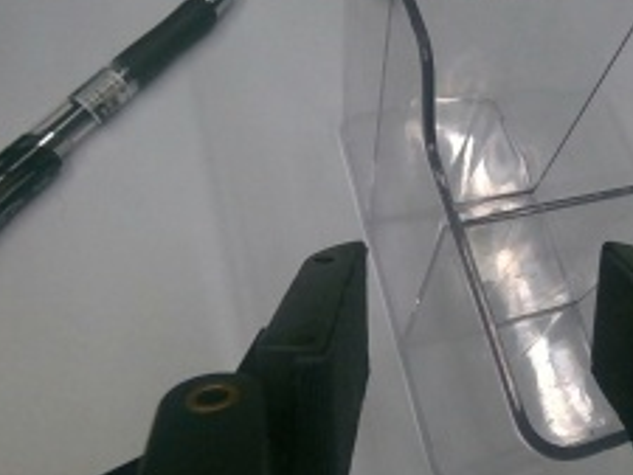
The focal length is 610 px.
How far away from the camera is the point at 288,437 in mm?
71

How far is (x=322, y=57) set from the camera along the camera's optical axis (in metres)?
0.23

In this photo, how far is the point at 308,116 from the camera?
0.22m

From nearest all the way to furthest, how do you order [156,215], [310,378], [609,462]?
1. [310,378]
2. [609,462]
3. [156,215]

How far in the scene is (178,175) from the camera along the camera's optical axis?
208mm

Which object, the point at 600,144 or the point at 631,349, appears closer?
the point at 631,349

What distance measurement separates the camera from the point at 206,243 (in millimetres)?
197

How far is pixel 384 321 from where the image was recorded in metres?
0.19

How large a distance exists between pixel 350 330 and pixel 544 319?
0.12 meters

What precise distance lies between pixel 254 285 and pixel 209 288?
0.01 metres

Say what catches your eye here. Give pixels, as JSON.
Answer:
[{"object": "clear organizer", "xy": [552, 195]}]

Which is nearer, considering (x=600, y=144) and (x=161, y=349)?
(x=161, y=349)

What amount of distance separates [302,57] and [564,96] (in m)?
0.10

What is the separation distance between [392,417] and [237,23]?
0.503 feet

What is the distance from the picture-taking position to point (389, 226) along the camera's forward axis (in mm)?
169

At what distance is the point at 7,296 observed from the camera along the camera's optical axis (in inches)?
7.48

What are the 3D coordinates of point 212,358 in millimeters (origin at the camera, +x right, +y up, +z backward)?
(-29, -35, -182)

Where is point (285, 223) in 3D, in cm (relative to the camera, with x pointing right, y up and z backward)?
(-0.9, 0.4, -20.0)
